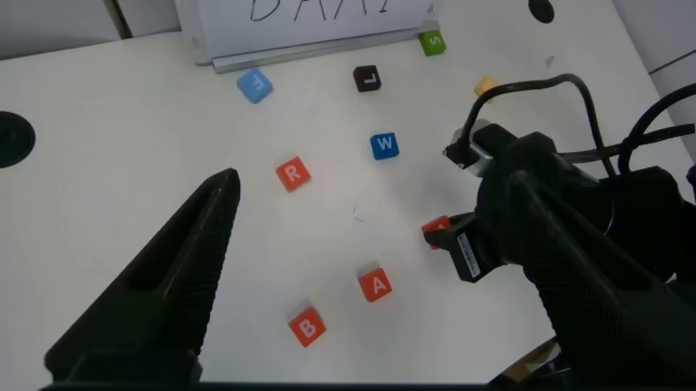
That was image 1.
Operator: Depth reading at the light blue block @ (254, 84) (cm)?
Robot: 41.2
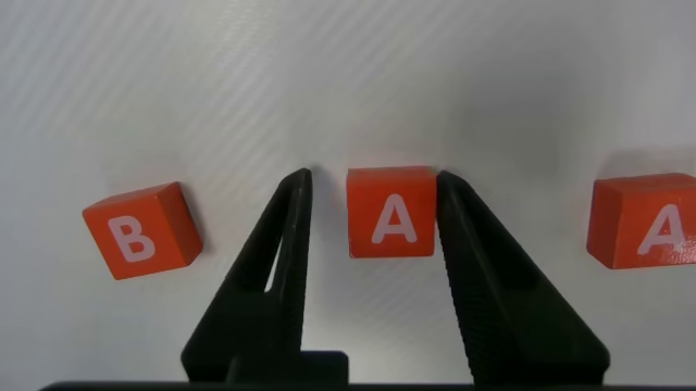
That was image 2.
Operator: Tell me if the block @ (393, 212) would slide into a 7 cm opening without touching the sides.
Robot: Yes.
